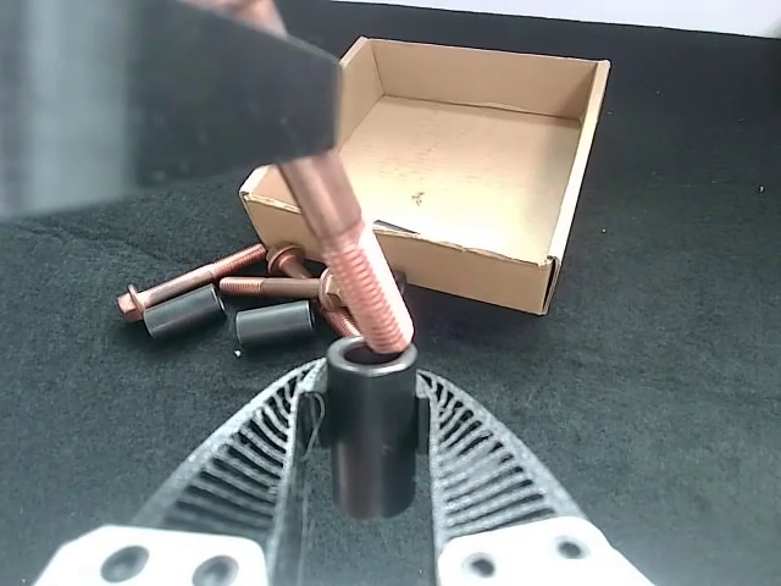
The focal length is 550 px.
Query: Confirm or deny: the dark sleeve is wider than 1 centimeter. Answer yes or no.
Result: yes
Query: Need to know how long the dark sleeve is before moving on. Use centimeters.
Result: 3.8 centimeters.
